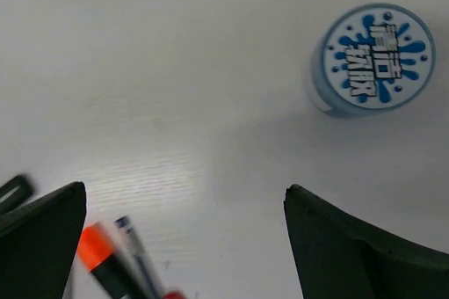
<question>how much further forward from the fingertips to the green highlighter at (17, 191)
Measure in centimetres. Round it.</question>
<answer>approximately 9 cm</answer>
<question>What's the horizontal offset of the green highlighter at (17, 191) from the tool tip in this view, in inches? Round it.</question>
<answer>left 6 in</answer>
